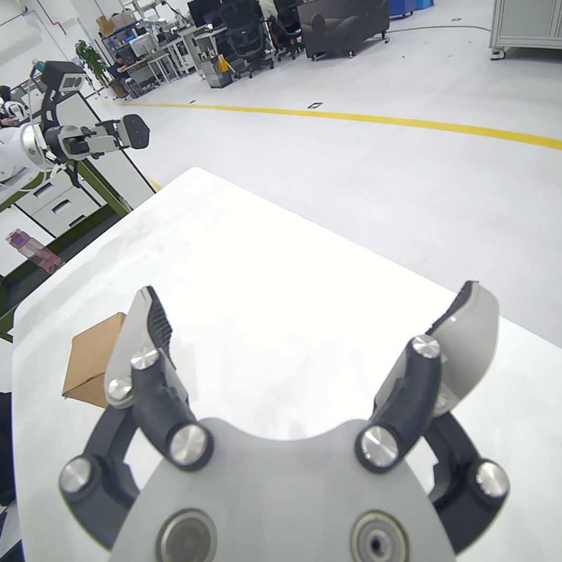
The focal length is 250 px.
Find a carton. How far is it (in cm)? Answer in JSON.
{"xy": [92, 362], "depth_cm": 28.0}
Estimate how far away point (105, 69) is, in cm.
367.1
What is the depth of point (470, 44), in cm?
237.4
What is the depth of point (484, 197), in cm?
114.3
